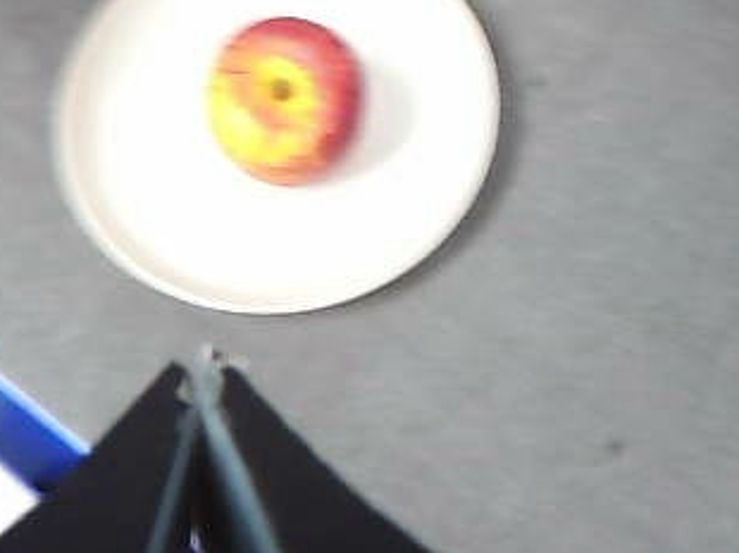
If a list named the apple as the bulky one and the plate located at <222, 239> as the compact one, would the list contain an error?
Yes
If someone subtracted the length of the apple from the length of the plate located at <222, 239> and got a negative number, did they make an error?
Yes
